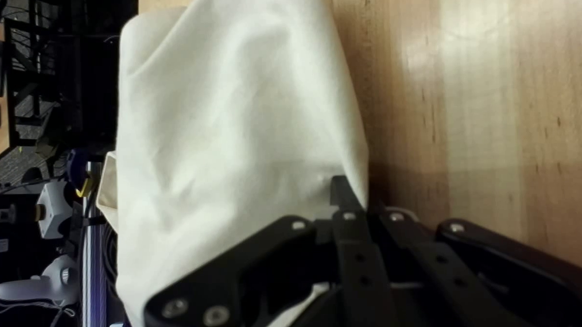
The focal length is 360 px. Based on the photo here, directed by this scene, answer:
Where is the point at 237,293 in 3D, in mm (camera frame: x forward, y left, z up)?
(89, 13, -33)

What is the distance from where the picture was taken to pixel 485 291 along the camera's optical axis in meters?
0.085

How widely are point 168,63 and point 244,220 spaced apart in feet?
0.324

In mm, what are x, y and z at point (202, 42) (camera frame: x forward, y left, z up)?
(193, 48, 66)

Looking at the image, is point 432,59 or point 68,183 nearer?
point 432,59

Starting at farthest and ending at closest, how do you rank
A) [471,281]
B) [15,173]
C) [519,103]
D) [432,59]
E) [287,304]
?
[15,173], [432,59], [519,103], [287,304], [471,281]

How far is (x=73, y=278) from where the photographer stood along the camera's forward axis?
2.258 feet

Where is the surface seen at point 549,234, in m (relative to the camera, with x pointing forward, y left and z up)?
(0.129, -0.093, -0.026)

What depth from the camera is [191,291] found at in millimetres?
88

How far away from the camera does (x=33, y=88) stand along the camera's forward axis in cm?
231.8

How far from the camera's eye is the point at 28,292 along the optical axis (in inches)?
27.00

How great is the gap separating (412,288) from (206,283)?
0.176 feet

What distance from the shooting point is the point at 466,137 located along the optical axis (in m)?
0.147

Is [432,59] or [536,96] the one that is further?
[432,59]

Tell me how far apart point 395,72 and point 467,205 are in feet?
0.222

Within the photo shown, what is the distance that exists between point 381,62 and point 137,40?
5.48 inches

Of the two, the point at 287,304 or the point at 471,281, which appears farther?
the point at 287,304

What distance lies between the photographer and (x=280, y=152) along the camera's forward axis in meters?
0.171

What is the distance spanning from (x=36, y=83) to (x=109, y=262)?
7.660ft

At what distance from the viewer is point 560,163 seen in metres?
0.127

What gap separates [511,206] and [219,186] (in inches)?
4.94

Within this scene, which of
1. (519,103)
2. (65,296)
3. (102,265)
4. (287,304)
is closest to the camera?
(287,304)

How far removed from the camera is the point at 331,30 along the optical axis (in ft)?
0.515
